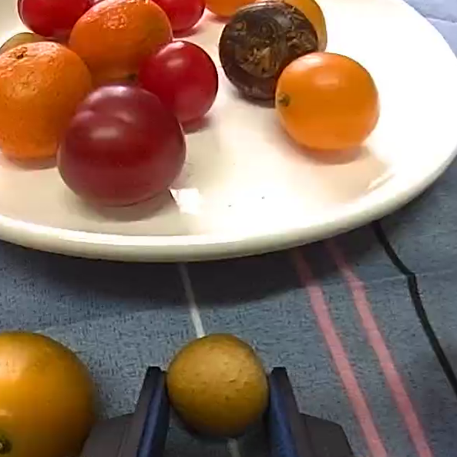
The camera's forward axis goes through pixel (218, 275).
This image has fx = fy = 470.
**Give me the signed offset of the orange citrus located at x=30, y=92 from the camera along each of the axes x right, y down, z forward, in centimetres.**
(-6.2, -5.9, 14.3)

